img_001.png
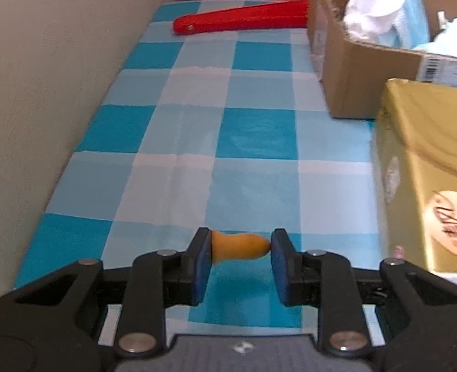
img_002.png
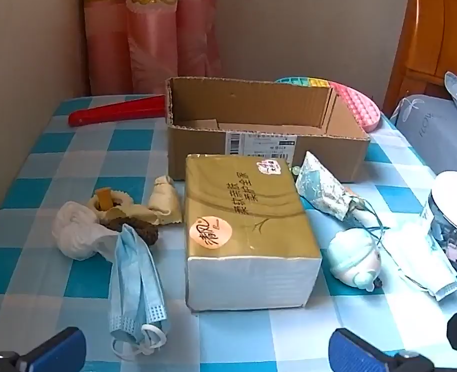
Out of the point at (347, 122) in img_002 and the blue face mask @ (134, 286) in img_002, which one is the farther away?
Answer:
point at (347, 122) in img_002
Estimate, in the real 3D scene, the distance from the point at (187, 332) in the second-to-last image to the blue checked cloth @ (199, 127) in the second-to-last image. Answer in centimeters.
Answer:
15.1
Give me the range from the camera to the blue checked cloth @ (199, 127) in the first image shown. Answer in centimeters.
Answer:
26.4
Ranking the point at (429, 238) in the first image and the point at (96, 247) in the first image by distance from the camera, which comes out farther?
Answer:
point at (96, 247) in the first image
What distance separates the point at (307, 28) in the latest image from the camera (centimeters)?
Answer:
119.3
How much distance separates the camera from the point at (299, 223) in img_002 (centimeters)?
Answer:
28.0
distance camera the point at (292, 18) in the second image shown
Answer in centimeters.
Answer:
117.1
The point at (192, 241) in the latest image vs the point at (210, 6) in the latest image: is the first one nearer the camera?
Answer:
Yep.
